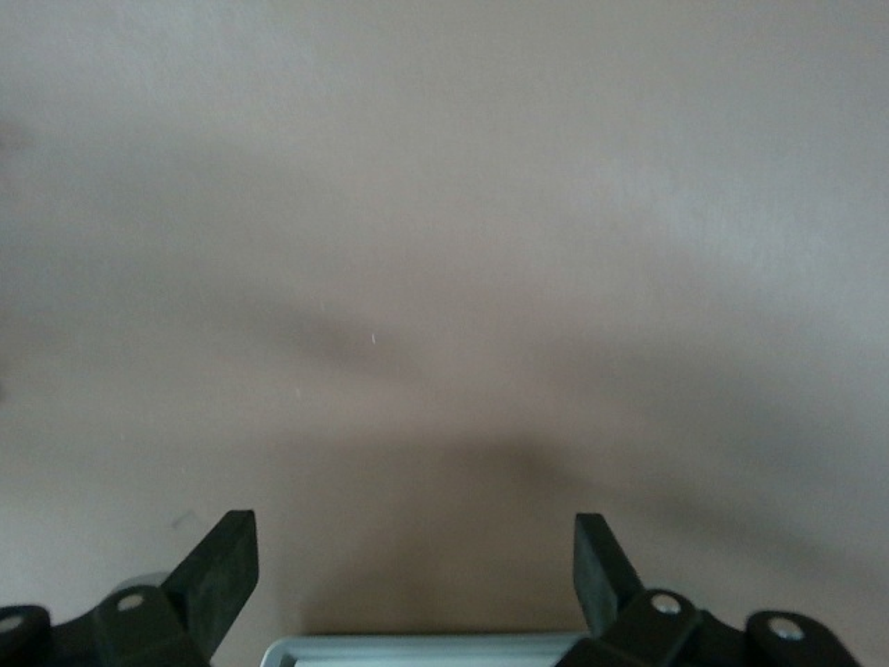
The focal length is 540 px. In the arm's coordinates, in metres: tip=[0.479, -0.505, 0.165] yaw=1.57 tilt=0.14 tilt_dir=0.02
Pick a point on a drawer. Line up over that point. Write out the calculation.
Drawer: pixel (418, 648)
Going straight down, the gripper lands at: (430, 377)
Error right in the image: about -0.014 m
Error up in the image: about -0.191 m
Image right, in the arm's axes = (cos(yaw), sin(yaw)) = (cos(1.57), sin(1.57)) = (0.001, 1.000)
Image up, in the arm's axes = (-sin(yaw), cos(yaw)) = (-1.000, 0.001)
Move = error right * image right + error up * image up = -0.014 * (0.001, 1.000) + (-0.191) * (-1.000, 0.001) = (0.191, -0.014) m
Goal = tip + move = (0.479, -0.505) + (0.191, -0.014) = (0.670, -0.519) m
Length of the move = sqrt(0.191^2 + (-0.014)^2) = 0.192 m
Lined up before the move (within 0.02 m)? 0.192 >= 0.02, so no
